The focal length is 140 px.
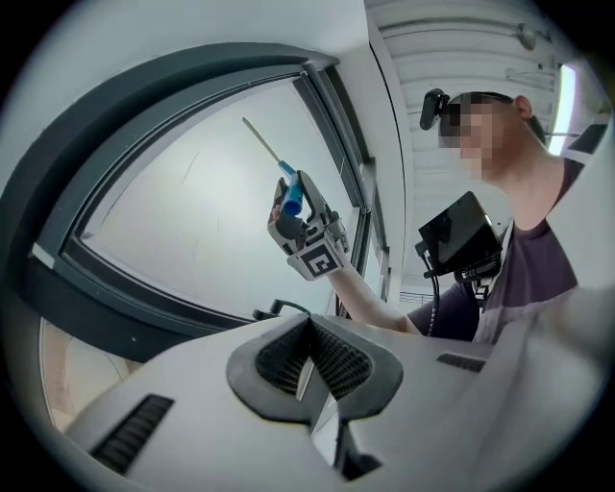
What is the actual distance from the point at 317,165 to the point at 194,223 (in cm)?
51.8

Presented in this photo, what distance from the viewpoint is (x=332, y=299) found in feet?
2.226

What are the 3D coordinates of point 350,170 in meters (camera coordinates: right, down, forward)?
(0.209, -0.366, 0.656)

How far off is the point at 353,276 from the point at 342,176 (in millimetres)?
670

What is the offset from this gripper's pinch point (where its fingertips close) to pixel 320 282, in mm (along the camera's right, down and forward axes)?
(46, 106, 495)

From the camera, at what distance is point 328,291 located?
0.671 meters

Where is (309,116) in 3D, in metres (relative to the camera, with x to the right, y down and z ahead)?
(0.009, -0.554, 0.508)

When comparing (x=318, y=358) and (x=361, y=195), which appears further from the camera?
(x=361, y=195)

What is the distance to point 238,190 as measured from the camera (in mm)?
297

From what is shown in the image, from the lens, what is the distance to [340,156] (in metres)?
0.645

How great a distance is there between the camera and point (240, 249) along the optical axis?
30.6 centimetres

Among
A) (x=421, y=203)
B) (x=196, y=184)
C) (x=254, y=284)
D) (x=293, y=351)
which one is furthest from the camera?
(x=421, y=203)

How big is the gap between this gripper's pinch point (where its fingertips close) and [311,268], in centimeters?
11.4

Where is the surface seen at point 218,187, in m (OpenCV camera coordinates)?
(-0.182, -0.116, 0.259)

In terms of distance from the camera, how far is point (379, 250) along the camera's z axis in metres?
2.414

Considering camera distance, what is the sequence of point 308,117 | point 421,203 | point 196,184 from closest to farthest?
1. point 196,184
2. point 308,117
3. point 421,203

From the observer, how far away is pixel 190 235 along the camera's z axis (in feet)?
0.719

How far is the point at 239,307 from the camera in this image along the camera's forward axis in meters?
0.292

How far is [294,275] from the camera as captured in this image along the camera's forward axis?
0.459m

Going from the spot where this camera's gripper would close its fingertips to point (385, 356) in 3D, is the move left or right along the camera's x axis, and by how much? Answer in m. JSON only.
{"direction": "right", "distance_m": 0.028}

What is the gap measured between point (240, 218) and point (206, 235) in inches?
3.38

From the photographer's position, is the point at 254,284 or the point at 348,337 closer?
the point at 348,337

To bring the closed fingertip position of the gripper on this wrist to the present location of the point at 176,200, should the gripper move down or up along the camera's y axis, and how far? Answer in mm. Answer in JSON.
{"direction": "up", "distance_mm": 130}

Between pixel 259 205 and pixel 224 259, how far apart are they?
158mm

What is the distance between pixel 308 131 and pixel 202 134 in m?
0.448

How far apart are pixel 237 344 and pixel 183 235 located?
9.52 inches
